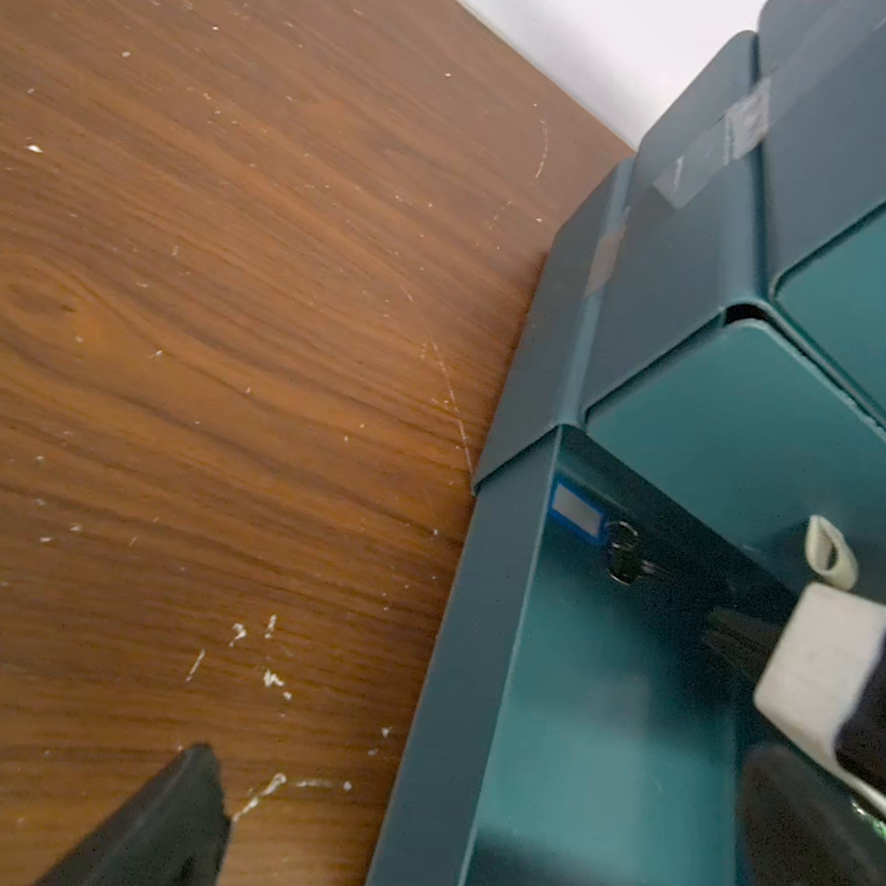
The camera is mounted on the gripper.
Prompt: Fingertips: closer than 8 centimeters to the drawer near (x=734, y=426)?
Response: no

